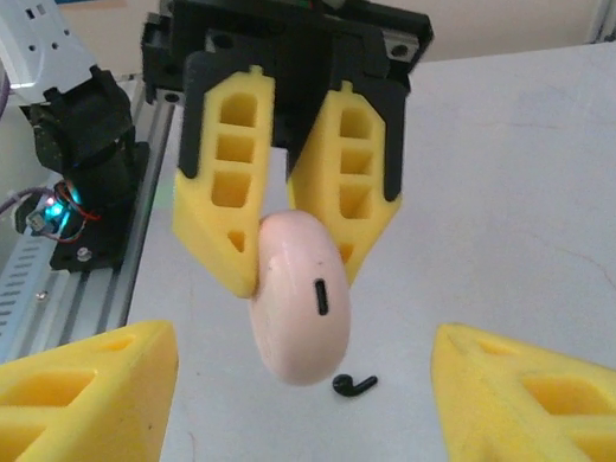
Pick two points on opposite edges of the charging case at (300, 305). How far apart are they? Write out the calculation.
Real span: about 4.4 cm
Endpoints: (300, 211), (300, 385)
Span in the image = 385 - 211 = 174 px
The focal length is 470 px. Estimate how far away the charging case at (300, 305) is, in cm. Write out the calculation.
Distance from the camera = focal length * real span / span in the image = 470 * 4.4 / 174 = 11.9 cm
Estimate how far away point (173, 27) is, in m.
0.148
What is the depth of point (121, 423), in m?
0.067
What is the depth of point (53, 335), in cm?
38.8
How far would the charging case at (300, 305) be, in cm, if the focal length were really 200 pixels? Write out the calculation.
Distance from the camera = focal length * real span / span in the image = 200 * 4.4 / 174 = 5.1 cm
